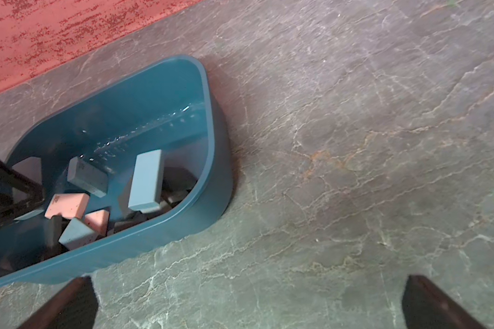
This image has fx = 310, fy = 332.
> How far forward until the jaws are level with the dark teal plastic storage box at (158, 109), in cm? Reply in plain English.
In the pointing direction, the distance still to close between the jaws and the dark teal plastic storage box at (158, 109) is 26.3cm.
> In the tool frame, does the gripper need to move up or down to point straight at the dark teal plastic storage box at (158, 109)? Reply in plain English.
In the gripper's own frame, the vertical direction toward the dark teal plastic storage box at (158, 109) is down.
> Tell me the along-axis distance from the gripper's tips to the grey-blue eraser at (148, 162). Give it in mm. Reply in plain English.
Depth-wise, along the approach, the grey-blue eraser at (148, 162) lies in front of the fingers by 162mm.
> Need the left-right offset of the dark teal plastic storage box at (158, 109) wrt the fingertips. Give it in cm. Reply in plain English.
The sideways correction needed to align the end effector with the dark teal plastic storage box at (158, 109) is 10.5cm to the left.
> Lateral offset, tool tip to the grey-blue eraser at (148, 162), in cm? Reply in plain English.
The horizontal offset in the image from the tool tip to the grey-blue eraser at (148, 162) is 8.6cm to the left.
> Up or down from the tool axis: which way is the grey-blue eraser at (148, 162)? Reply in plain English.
In the gripper's own frame, the vertical direction toward the grey-blue eraser at (148, 162) is down.
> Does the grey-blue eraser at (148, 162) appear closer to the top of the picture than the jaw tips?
Yes.
